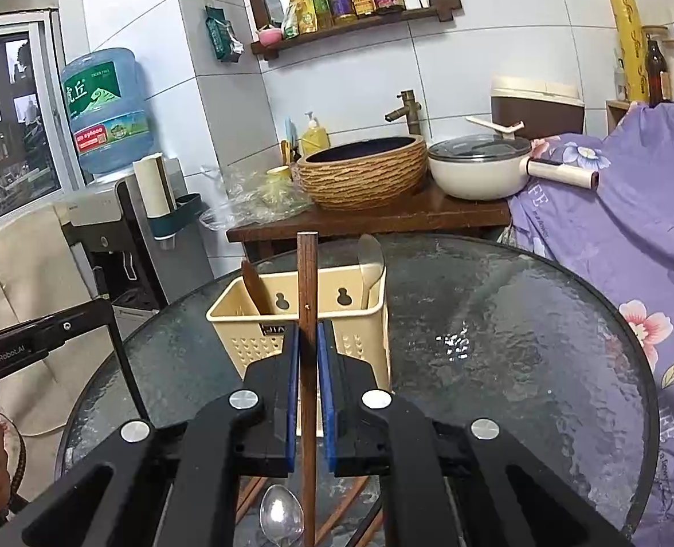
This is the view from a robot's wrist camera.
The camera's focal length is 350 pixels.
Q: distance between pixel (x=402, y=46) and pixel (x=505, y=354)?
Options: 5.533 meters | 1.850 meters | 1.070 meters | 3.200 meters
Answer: 1.070 meters
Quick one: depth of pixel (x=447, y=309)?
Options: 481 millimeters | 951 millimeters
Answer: 481 millimeters
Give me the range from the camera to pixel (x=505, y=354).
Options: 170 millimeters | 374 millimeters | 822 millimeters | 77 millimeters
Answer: 374 millimeters
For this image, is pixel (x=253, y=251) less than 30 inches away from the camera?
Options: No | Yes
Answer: No
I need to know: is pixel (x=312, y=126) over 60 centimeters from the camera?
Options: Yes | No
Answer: Yes
